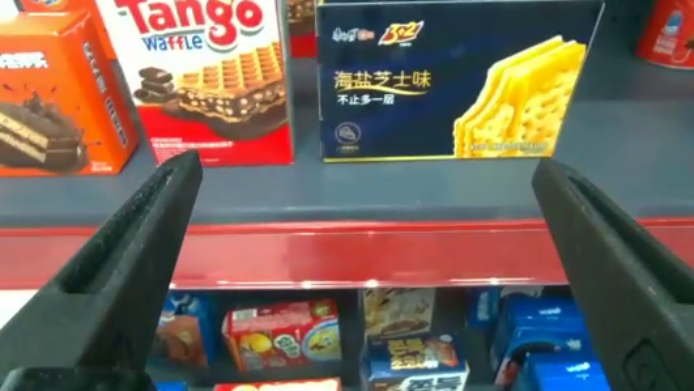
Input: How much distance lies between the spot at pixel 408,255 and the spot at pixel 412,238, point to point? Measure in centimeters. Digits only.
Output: 1.2
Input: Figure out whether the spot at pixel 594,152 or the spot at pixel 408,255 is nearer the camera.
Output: spot at pixel 408,255
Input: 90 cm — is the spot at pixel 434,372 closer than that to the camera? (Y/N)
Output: Y
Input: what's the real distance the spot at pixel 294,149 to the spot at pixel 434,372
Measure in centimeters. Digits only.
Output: 30.2
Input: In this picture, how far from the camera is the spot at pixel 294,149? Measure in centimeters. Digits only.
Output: 31.4
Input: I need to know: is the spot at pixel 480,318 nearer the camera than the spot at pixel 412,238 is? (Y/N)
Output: N
